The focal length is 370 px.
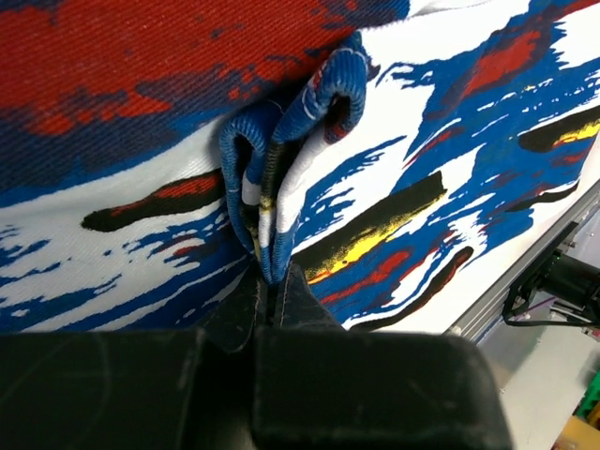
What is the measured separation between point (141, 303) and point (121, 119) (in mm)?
62

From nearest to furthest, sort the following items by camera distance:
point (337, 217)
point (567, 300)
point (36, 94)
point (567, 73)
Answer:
point (36, 94) < point (337, 217) < point (567, 73) < point (567, 300)

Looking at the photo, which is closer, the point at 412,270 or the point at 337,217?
the point at 337,217

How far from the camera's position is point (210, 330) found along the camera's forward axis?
0.078m

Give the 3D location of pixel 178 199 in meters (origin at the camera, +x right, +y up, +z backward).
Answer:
(-0.035, 0.009, -0.111)

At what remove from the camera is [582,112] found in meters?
0.245

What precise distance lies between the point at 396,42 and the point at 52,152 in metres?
0.104

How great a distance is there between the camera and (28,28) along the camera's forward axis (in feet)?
0.239

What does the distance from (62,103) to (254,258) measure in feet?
0.264

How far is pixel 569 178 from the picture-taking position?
0.957 feet

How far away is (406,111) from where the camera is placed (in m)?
0.141

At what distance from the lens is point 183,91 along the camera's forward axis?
0.302 ft

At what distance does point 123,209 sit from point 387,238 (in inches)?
5.06

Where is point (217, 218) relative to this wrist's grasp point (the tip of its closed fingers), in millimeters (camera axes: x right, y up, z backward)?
(-20, 20, 25)

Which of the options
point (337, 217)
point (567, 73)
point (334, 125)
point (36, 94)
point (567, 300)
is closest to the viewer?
point (36, 94)

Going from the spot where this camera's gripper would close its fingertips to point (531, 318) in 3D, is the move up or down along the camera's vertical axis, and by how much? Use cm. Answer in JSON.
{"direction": "down", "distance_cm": 12.7}

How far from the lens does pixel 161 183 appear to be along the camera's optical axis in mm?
105

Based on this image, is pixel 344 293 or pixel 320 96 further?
pixel 344 293

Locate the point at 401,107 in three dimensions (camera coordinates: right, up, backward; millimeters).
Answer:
(41, 46, -138)

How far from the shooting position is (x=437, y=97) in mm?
149

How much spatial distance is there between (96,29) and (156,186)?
0.132ft

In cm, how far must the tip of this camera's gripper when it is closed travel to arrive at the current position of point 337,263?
3.3

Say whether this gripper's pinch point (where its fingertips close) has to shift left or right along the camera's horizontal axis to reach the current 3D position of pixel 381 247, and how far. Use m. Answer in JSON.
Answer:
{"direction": "right", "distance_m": 0.050}

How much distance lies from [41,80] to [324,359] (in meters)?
0.083

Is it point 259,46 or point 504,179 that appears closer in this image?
point 259,46

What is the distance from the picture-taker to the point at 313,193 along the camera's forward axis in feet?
0.444

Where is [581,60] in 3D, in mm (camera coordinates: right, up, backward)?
(169, 98, -213)
